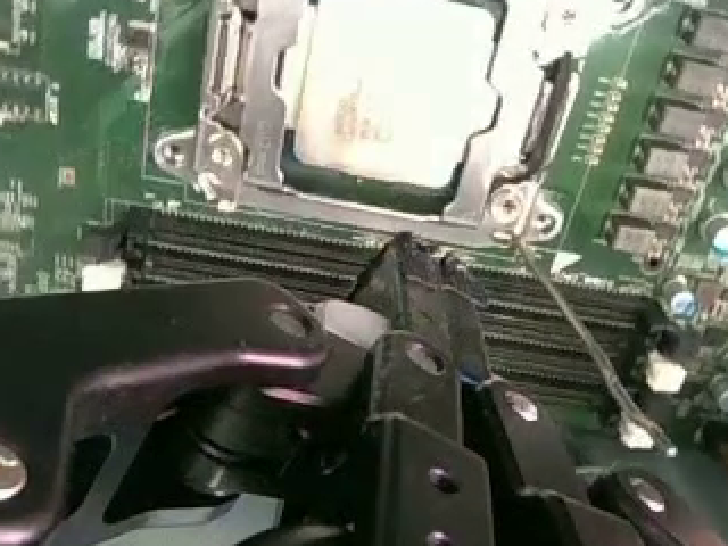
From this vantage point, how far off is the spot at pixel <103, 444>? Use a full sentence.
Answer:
The depth of the spot at pixel <103, 444> is 9.2 centimetres.
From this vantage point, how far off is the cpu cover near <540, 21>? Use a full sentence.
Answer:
The depth of the cpu cover near <540, 21> is 20.2 centimetres.
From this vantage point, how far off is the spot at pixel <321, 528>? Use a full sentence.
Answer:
The depth of the spot at pixel <321, 528> is 8.6 centimetres.
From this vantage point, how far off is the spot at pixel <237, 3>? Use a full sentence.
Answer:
The depth of the spot at pixel <237, 3> is 20.0 centimetres.
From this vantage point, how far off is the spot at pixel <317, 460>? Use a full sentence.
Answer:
The depth of the spot at pixel <317, 460> is 11.1 centimetres.
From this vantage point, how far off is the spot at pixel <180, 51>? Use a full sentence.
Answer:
The depth of the spot at pixel <180, 51> is 20.9 centimetres.
